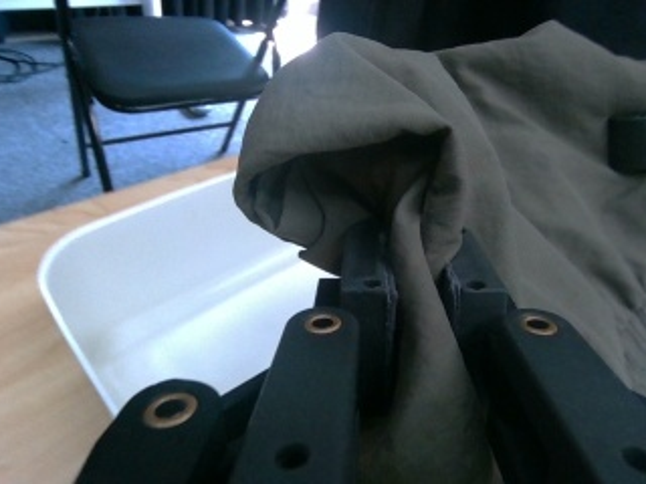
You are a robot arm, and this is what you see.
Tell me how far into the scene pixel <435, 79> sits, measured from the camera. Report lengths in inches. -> It's 4.4 inches away.
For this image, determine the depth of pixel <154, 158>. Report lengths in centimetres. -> About 143.3 centimetres from the camera.
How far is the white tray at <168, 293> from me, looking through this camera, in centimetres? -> About 32.6 centimetres from the camera.
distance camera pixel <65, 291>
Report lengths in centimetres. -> Estimated at 25.0 centimetres.
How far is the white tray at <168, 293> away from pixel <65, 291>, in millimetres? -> That's roughly 82 millimetres.
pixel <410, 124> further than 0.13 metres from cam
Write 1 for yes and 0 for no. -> 0
